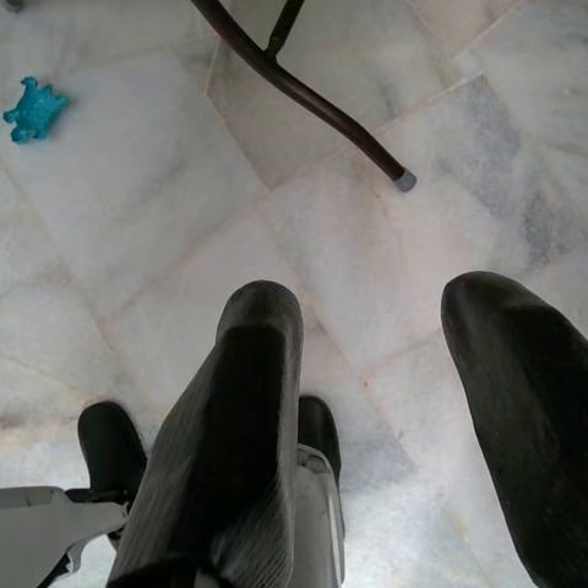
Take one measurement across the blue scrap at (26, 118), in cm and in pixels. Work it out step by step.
Actual span: about 9.4 cm
Edges: (12, 140), (50, 85)
Apparent span = sqrt((50 - 12)^2 + (140 - 85)^2) = 67 px
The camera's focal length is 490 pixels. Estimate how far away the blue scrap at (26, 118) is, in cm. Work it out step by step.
Distance from the camera = focal length * actual span / apparent span = 490 * 9.4 / 67 = 68.7 cm
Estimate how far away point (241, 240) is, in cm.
67.4
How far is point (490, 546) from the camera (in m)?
0.618
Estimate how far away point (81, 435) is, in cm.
63.8
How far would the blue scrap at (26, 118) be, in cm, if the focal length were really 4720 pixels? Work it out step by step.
Distance from the camera = focal length * actual span / apparent span = 4720 * 9.4 / 67 = 662.2 cm
